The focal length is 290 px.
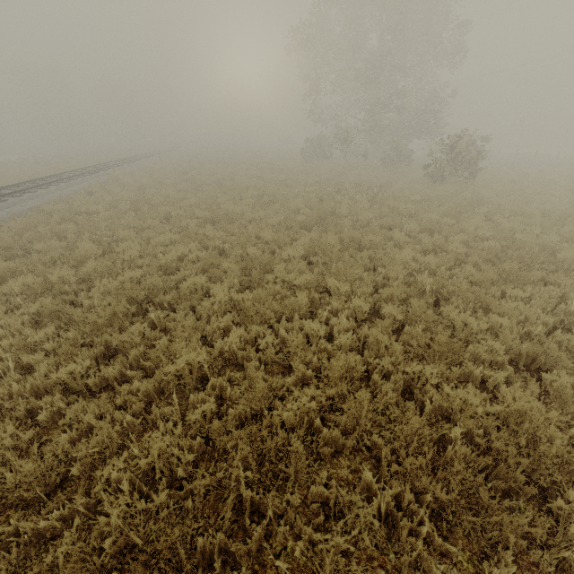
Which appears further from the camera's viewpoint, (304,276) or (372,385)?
(304,276)

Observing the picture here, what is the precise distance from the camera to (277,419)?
3.65 metres

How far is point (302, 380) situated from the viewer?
452 cm

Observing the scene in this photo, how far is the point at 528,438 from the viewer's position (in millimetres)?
3391

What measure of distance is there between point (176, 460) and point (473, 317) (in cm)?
535

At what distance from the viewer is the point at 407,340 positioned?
5016 mm

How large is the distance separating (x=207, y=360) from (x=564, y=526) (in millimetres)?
4307

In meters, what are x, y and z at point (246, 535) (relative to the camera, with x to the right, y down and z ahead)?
(-0.41, 2.47, 2.85)

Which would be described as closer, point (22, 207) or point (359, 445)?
point (359, 445)

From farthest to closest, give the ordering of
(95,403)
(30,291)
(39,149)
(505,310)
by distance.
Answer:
(39,149) > (30,291) > (505,310) > (95,403)

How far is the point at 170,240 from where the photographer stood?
938 cm

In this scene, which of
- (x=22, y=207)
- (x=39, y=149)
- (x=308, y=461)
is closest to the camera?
(x=308, y=461)

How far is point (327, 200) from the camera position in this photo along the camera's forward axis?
1288cm

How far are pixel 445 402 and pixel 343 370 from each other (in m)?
1.37

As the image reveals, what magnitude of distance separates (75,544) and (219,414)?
6.02 feet

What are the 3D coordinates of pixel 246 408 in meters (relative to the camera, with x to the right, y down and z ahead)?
(-0.53, 1.57, 3.71)

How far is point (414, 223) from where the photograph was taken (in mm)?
10258

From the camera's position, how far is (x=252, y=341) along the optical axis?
202 inches

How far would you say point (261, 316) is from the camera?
19.2 ft

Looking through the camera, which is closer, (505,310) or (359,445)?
(359,445)

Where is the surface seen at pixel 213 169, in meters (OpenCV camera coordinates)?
(-6.32, -10.12, 24.81)
